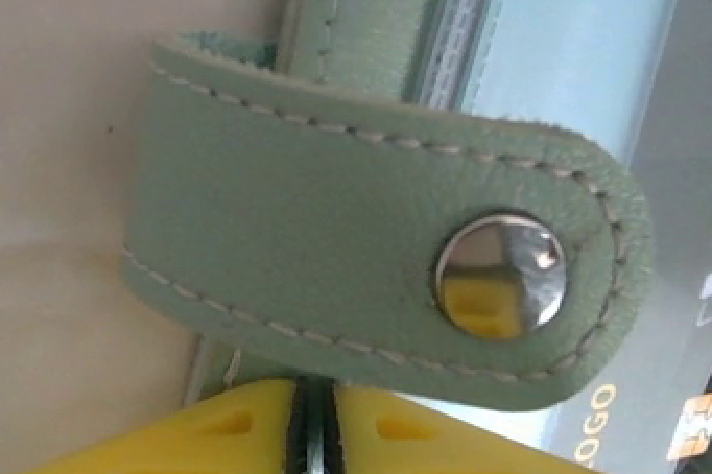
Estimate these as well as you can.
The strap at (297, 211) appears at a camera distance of 6.2 cm.
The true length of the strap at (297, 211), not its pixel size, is 4.0 cm.
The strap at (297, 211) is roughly 2.2 cm across.
